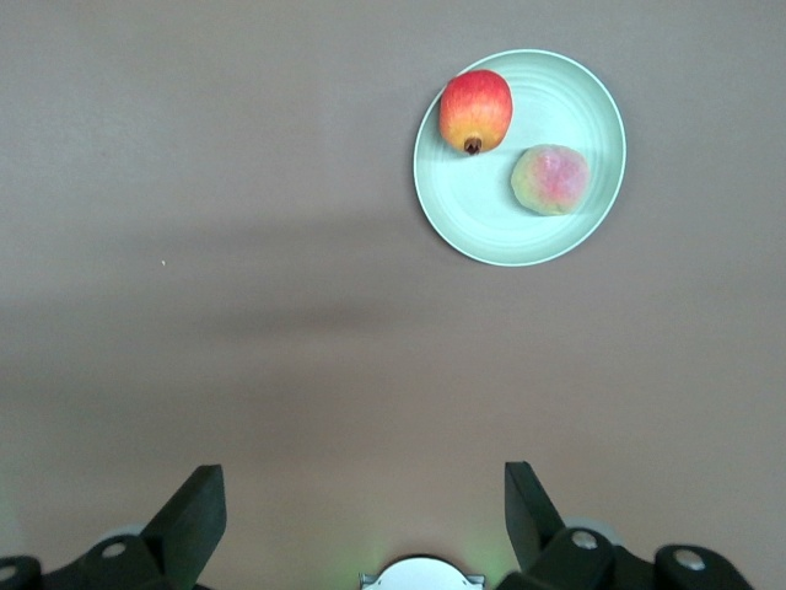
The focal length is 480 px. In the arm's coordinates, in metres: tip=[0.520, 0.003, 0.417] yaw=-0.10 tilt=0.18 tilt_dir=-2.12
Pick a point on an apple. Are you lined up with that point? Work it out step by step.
Apple: at (475, 111)
Going straight down, the gripper lands at: (410, 251)
Offset right in the image ≈ 0.066 m
Offset up in the image ≈ 0.148 m
Image right, in the arm's axes = (cos(yaw), sin(yaw)) = (cos(-0.10), sin(-0.10)) = (0.995, -0.100)
Image up, in the arm's axes = (-sin(yaw), cos(yaw)) = (0.100, 0.995)
Move = offset right * image right + offset up * image up = 0.066 * (0.995, -0.100) + 0.148 * (0.100, 0.995) = (0.080, 0.141) m
Target = tip + move = (0.520, 0.003) + (0.080, 0.141) = (0.600, 0.144) m
Length of the move = sqrt(0.080^2 + 0.141^2) = 0.162 m
Lined up (within 0.02 m)? 0.162 >= 0.02, so no
